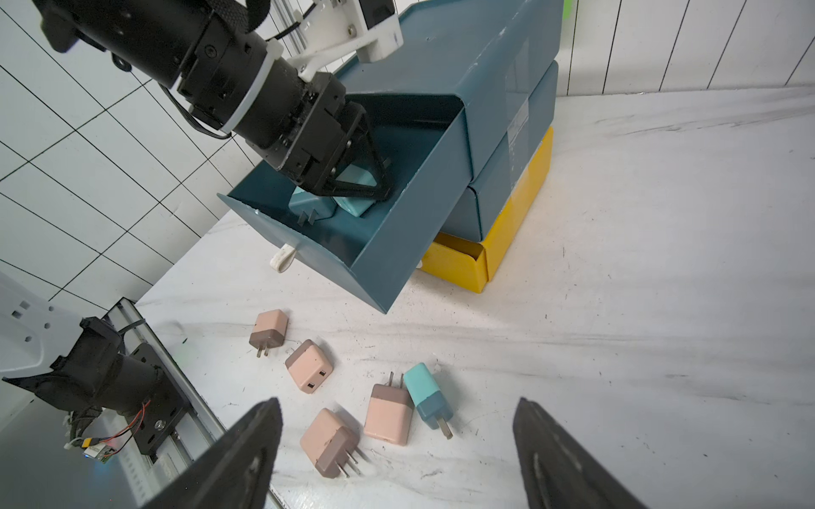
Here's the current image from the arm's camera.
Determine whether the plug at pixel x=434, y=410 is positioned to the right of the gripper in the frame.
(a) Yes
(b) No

(a) Yes

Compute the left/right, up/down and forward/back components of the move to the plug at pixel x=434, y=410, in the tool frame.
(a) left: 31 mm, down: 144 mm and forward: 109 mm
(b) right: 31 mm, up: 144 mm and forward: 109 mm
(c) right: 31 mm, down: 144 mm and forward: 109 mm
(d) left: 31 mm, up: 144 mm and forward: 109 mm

(c) right: 31 mm, down: 144 mm and forward: 109 mm

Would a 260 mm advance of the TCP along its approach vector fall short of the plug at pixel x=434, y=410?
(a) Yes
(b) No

(b) No

